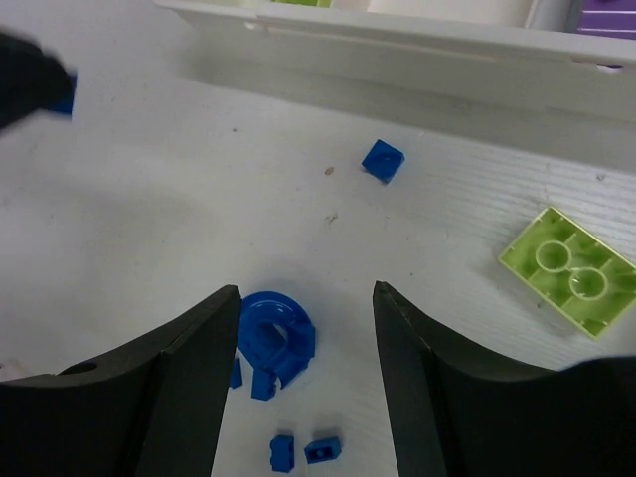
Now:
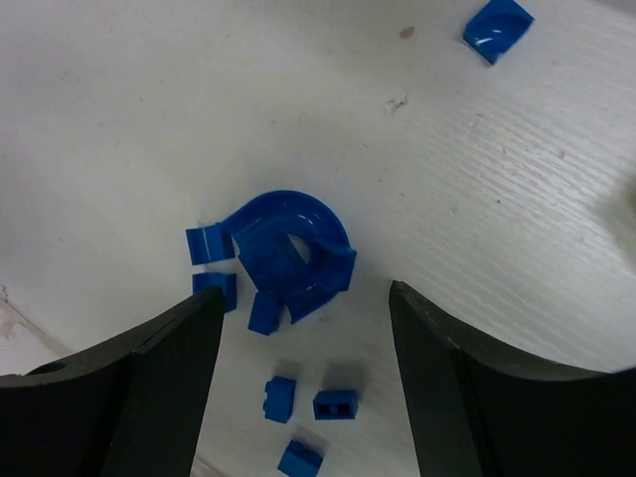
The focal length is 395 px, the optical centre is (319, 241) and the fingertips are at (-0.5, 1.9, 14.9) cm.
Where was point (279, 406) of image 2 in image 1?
[282, 459]
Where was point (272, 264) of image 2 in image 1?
[262, 346]
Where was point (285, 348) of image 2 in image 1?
[281, 411]
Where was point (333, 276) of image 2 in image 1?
[302, 348]
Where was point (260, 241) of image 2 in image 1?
[249, 330]
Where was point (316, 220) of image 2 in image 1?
[286, 309]
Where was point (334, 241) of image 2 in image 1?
[299, 323]
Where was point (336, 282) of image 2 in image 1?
[305, 352]
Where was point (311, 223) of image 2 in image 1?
[280, 311]
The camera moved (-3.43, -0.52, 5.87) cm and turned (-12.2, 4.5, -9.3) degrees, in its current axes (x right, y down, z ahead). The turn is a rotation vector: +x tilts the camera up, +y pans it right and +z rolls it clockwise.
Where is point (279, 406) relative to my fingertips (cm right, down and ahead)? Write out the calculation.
Same point in image 1: (282, 459)
Lens distortion: small
Without the rotation = (282, 459) rotated by (12.2, -4.5, 9.3) degrees = (229, 351)
Disparity in y = 351 - 406 = -55 px
Pixels from centre = 351 - 241 = 110 px
Depth = (focal length * move down - pixels from centre * move ahead) / disparity = (395 * (-0.52) - 110 * 5.87) / (-55) = (-205.4 - 645.7) / (-55) = -851.1 / (-55) = 15.5 cm
Right of the camera = (x - centre x) * depth / focal length = (279 - 319) * 15.5 / 395 = -1.6 cm
Down from the camera = (y - centre y) * depth / focal length = (406 - 241) * 15.5 / 395 = 6.5 cm
From the fingertips = (right, down, depth) - fingertips = (-1.6, 6.5, 15.5) - (-0.5, 1.9, 14.9) = (-1.1, 4.6, 0.6) cm
Between the fingers? no
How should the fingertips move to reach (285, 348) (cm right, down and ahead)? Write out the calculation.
Same point in image 1: (281, 411)
Lens distortion: small
Without the rotation = (281, 411) rotated by (12.2, -4.5, 9.3) degrees = (234, 310)
Disparity in x = 234 - 285 = -51 px
Pixels from centre = 234 - 319 = -85 px
Depth = (focal length * move right - pixels from centre * move ahead) / disparity = (395 * (-3.43) - (-85) * 5.87) / (-51) = (-1354.85 - (-498.95)) / (-51) = -855.9 / (-51) = 16.8 cm
Right of the camera = (x - centre x) * depth / focal length = (285 - 319) * 16.8 / 395 = -1.4 cm
Down from the camera = (y - centre y) * depth / focal length = (348 - 241) * 16.8 / 395 = 4.6 cm
From the fingertips = (right, down, depth) - fingertips = (-1.4, 4.6, 16.8) - (-0.5, 1.9, 14.9) = (-0.9, 2.7, 1.9) cm
Between the fingers? no
